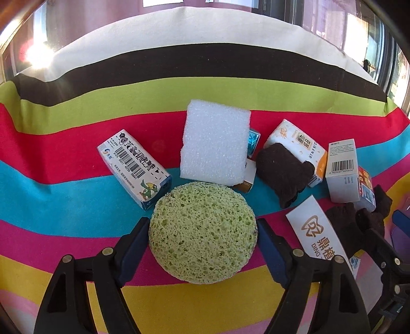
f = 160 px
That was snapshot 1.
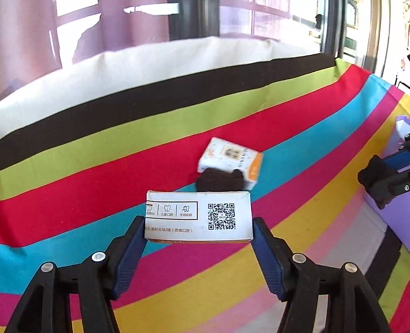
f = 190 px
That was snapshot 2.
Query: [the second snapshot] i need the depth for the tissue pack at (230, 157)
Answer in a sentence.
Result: Judging by eye, the tissue pack at (230, 157) is 9.7 inches from the camera.
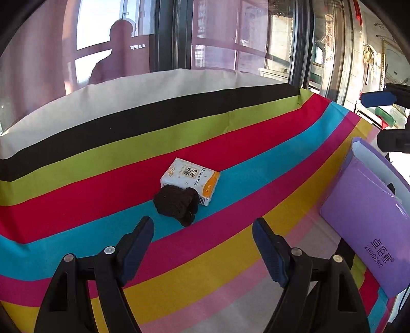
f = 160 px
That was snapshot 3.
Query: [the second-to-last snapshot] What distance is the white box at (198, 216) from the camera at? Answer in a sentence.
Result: The z-distance from the camera to the white box at (198, 216) is 4.7 inches.
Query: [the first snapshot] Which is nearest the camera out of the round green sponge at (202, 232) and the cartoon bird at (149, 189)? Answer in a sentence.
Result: Comparing how far the round green sponge at (202, 232) and the cartoon bird at (149, 189) are from the camera, the nearer is the round green sponge.
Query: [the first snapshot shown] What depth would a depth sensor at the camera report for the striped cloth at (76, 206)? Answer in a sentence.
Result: Relative to the camera, the striped cloth at (76, 206) sits at a depth of 4.9 inches.
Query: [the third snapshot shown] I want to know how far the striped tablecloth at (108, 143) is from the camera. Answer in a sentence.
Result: The striped tablecloth at (108, 143) appears at a camera distance of 8.0 inches.
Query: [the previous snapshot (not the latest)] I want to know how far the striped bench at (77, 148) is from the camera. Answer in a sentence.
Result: The camera depth at the striped bench at (77, 148) is 8.4 inches.
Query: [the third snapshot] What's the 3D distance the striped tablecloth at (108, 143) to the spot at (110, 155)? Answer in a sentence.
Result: The striped tablecloth at (108, 143) and the spot at (110, 155) are 0.7 inches apart.
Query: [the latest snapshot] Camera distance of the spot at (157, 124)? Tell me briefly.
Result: The camera depth at the spot at (157, 124) is 9.0 inches.
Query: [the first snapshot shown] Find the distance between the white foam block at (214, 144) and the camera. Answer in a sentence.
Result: The white foam block at (214, 144) sits 4.7 inches from the camera.
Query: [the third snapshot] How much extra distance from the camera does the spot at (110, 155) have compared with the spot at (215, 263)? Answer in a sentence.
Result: The spot at (110, 155) is more remote from the camera than the spot at (215, 263) by 2.0 inches.
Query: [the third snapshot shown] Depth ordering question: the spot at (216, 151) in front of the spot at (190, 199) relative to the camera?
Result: Nope
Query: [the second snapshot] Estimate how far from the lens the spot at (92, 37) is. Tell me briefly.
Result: The depth of the spot at (92, 37) is 10.6 inches.
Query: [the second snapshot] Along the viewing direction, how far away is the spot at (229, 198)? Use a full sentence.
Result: The camera's distance to the spot at (229, 198) comes out to 4.9 inches.
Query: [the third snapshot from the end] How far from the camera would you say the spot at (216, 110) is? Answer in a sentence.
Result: From where the picture was taken, the spot at (216, 110) is about 4.6 inches away.
